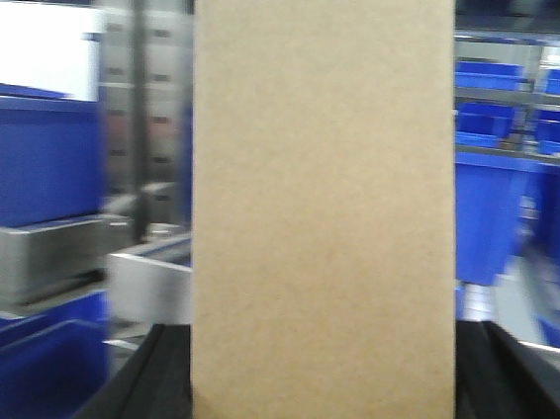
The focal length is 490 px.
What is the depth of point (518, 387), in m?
0.086
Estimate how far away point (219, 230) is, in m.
0.090
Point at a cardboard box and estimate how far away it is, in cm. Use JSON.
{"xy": [326, 218], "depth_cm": 8.9}
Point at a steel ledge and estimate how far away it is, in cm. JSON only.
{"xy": [59, 257], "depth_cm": 61.0}
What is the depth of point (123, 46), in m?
0.615
